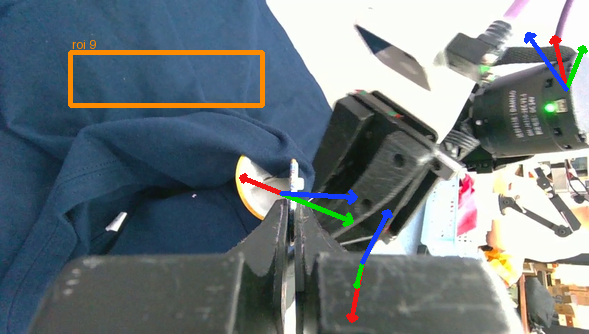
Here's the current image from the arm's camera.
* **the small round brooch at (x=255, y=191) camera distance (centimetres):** 15.6
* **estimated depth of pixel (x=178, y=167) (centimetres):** 18.7
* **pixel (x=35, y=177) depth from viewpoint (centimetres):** 20.5
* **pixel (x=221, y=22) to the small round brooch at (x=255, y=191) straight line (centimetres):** 27.9
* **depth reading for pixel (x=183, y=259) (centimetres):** 3.4
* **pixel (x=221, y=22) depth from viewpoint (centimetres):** 35.5
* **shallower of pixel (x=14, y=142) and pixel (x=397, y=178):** pixel (x=397, y=178)
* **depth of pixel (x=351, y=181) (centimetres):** 19.7
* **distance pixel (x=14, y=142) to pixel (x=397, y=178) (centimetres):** 24.7
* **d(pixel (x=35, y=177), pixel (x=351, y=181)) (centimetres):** 21.6
